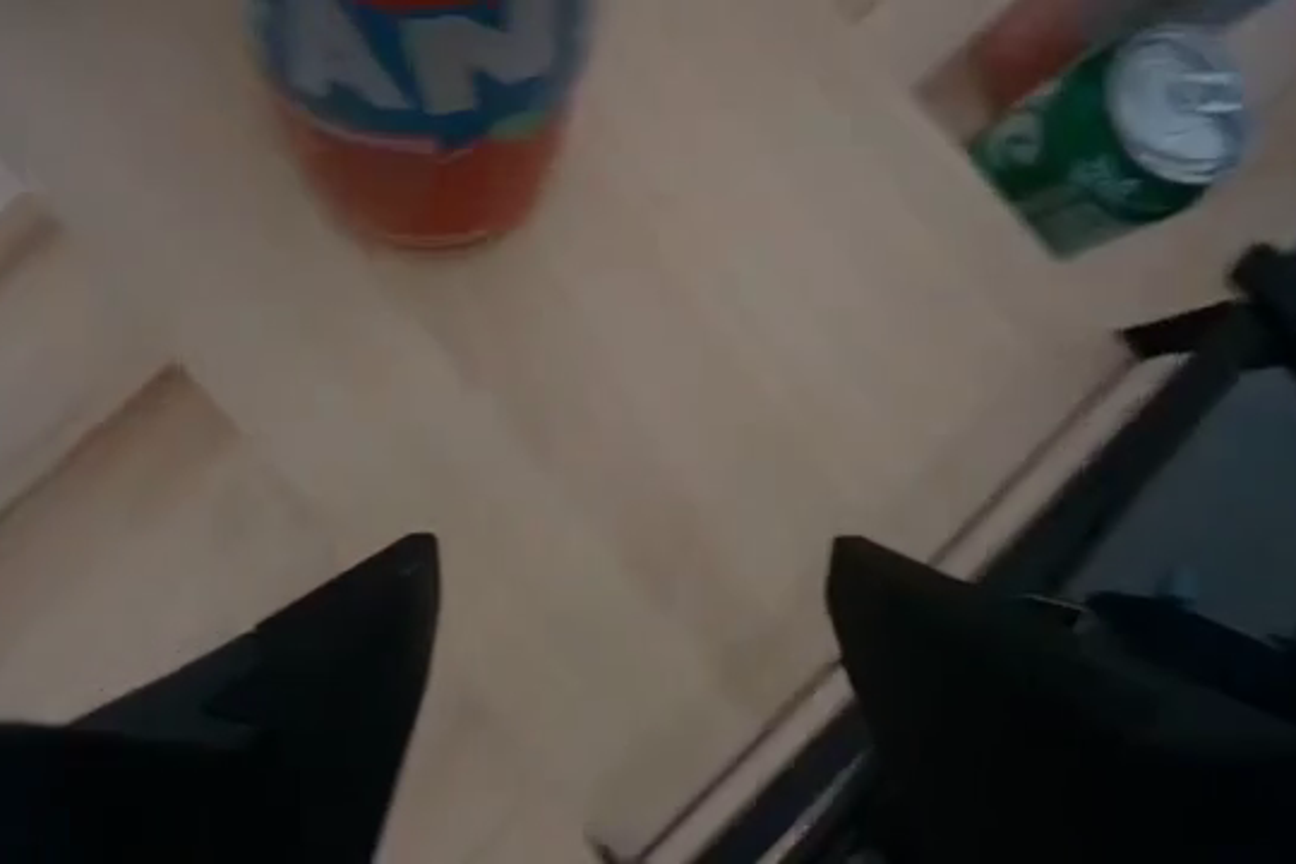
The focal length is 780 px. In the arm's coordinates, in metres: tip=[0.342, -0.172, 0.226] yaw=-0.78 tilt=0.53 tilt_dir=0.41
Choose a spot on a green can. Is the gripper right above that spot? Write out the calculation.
Green can: at (1105, 154)
Where the gripper would land: (540, 562)
Offset right in the image ≈ 0.192 m
Offset up in the image ≈ 0.133 m
Image right, in the arm's axes = (cos(yaw), sin(yaw)) = (cos(-0.78), sin(-0.78)) = (0.711, -0.703)
Image up, in the arm's axes = (-sin(yaw), cos(yaw)) = (0.703, 0.711)
Move = offset right × image right + offset up × image up = 0.192 × (0.711, -0.703) + 0.133 × (0.703, 0.711) = (0.230, -0.040) m
New position = tip + move = (0.342, -0.172) + (0.230, -0.040) = (0.572, -0.212) m
Distance to move = √(0.230² + (-0.040)²) = 0.233 m
Lined up (within 0.02 m)? 0.233 ≥ 0.02, so no
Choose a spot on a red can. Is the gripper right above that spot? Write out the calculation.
Red can: at (423, 82)
Where the gripper would land: (540, 562)
Offset right in the image ≈ -0.032 m
Offset up in the image ≈ 0.081 m
Image right, in the arm's axes = (cos(yaw), sin(yaw)) = (cos(-0.78), sin(-0.78)) = (0.711, -0.703)
Image up, in the arm's axes = (-sin(yaw), cos(yaw)) = (0.703, 0.711)
Move = offset right × image right + offset up × image up = -0.032 × (0.711, -0.703) + 0.081 × (0.703, 0.711) = (0.034, 0.080) m
New position = tip + move = (0.342, -0.172) + (0.034, 0.080) = (0.376, -0.092) m
Distance to move = √(0.034² + 0.080²) = 0.087 m
Lined up (within 0.02 m)? 0.087 ≥ 0.02, so no
